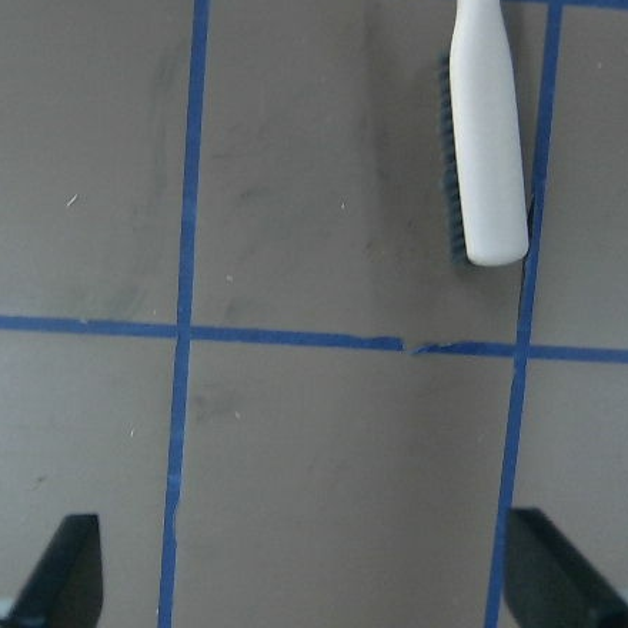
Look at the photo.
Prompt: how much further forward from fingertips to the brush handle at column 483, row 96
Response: About 24.6 centimetres

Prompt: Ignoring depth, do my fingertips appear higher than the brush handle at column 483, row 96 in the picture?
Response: No

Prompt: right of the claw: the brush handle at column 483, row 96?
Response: Yes

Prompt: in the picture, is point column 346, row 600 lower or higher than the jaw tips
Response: Lower

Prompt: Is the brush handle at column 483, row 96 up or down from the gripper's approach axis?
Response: Up

